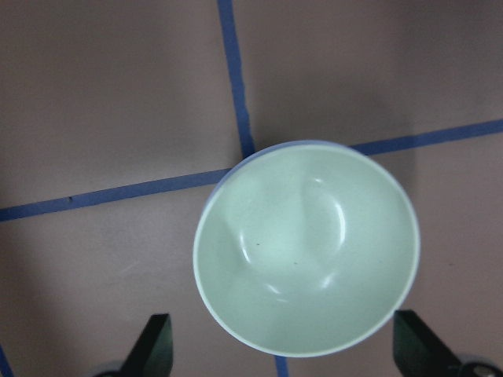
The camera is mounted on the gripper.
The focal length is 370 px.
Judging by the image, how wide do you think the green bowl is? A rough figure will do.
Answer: I'd say 141mm.
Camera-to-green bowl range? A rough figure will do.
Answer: About 290mm from the camera.
